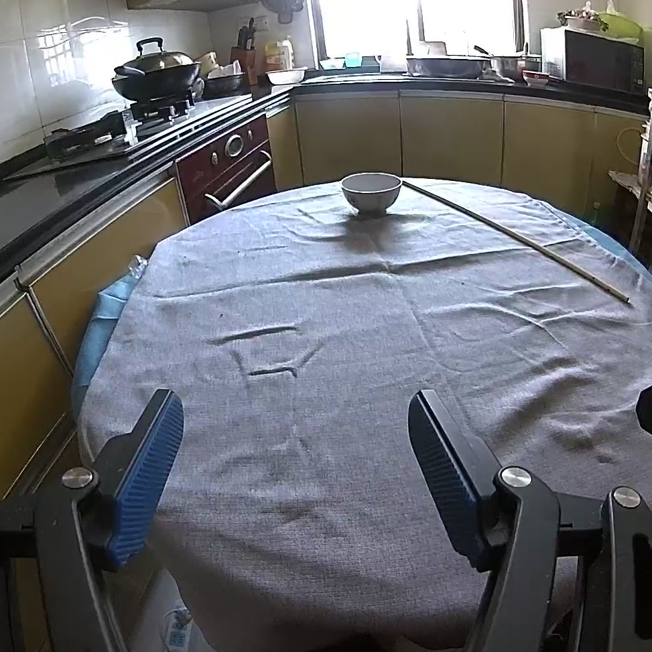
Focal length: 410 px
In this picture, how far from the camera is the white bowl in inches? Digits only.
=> 27.3
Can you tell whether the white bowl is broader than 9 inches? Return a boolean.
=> False
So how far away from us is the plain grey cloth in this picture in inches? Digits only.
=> 16.5
